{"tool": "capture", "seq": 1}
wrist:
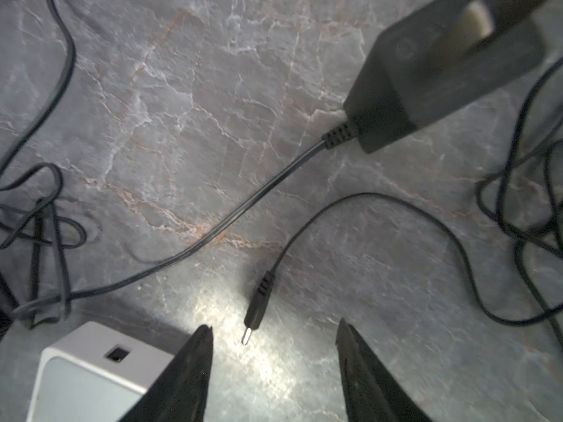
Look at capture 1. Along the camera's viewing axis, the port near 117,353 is 12 centimetres out.
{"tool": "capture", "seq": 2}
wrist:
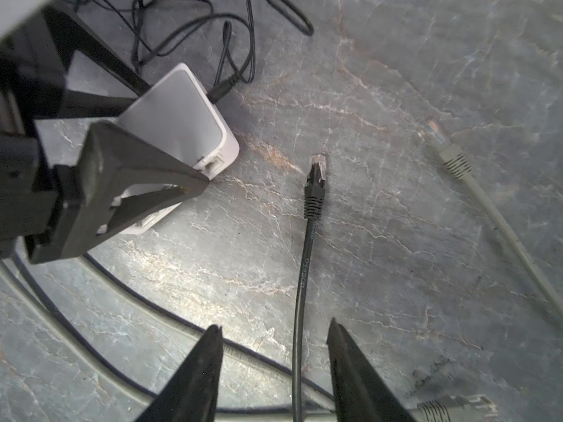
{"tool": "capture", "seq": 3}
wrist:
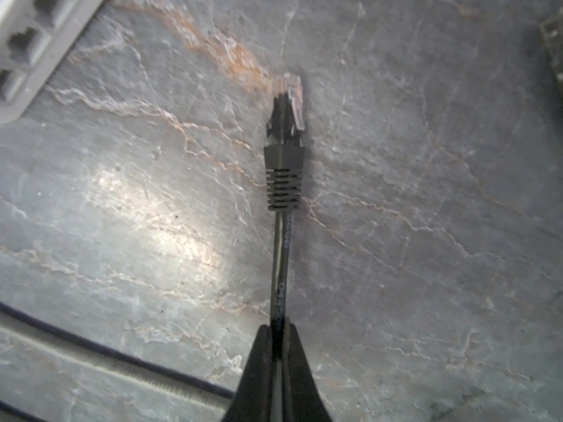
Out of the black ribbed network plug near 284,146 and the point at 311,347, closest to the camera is the black ribbed network plug near 284,146.
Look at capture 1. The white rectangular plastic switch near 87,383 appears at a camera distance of 11 centimetres.
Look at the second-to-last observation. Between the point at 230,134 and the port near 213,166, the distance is 2 centimetres.
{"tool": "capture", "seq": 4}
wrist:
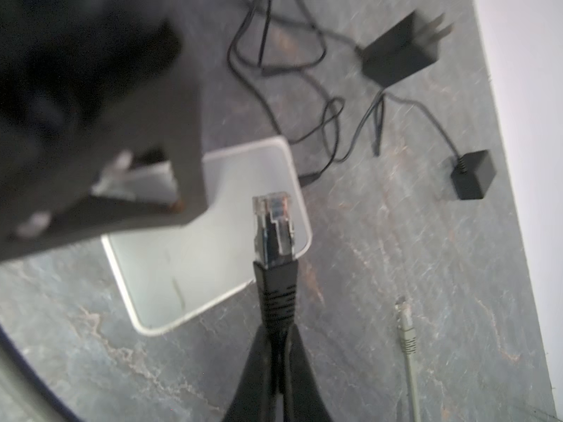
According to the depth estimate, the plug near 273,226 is 7 centimetres from the camera.
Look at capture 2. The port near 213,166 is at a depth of 16 centimetres.
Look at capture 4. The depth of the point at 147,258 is 11 centimetres.
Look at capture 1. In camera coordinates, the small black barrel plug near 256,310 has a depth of 11 centimetres.
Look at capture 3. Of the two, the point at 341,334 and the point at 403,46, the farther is the point at 341,334.
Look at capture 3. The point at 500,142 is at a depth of 9 centimetres.
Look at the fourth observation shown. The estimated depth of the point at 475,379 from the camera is 31 centimetres.
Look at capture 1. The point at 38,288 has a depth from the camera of 13 centimetres.
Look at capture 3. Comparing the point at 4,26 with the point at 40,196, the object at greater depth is the point at 40,196.
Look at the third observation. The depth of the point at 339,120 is 9 centimetres.
